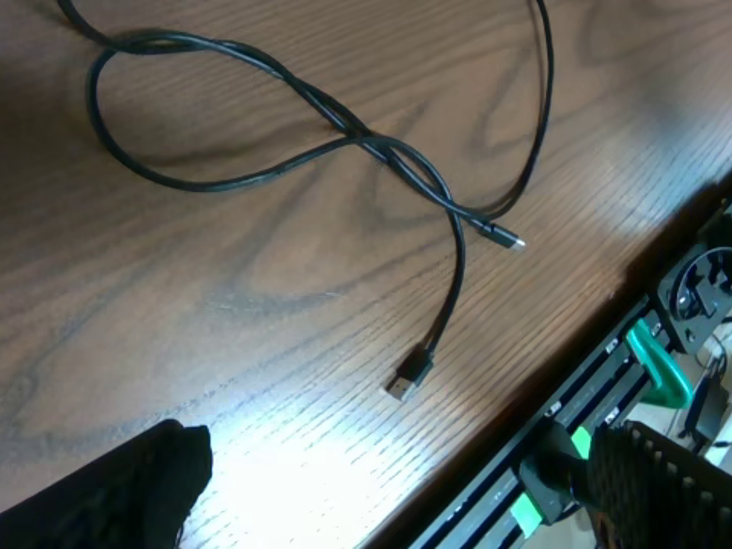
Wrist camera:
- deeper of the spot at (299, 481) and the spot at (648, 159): the spot at (648, 159)
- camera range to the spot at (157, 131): 26.1cm
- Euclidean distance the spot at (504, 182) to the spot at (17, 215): 28.0cm
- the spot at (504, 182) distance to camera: 34.4cm
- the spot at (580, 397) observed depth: 33.2cm
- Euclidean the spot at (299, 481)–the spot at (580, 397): 19.5cm
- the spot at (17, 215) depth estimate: 23.6cm
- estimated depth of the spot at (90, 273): 24.5cm
